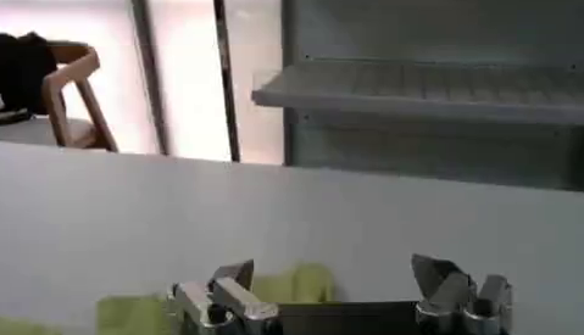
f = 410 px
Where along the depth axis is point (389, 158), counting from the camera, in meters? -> 1.35
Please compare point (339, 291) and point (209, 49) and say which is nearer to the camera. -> point (339, 291)
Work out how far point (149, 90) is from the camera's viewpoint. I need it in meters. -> 1.82
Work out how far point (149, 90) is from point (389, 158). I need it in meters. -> 1.10
